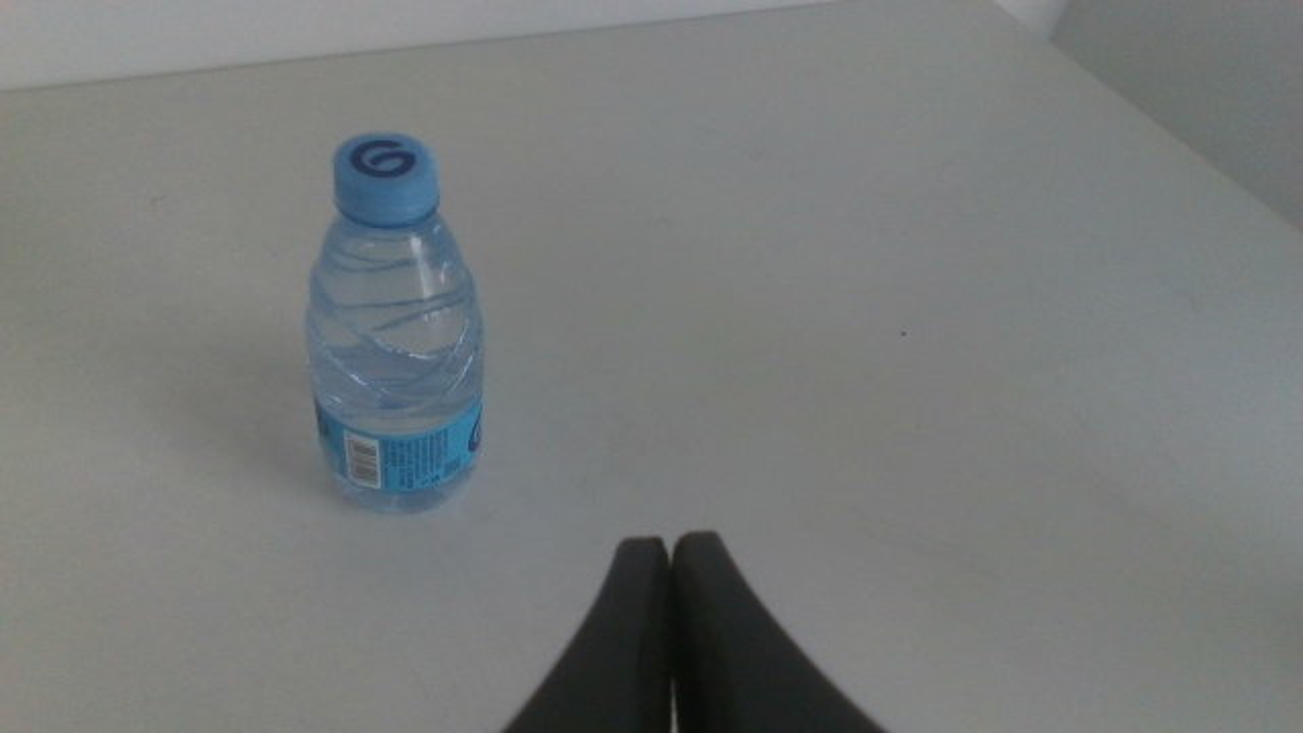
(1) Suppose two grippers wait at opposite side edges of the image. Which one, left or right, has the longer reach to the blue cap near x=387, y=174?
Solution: Right
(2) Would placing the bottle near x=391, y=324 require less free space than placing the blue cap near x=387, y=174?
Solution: No
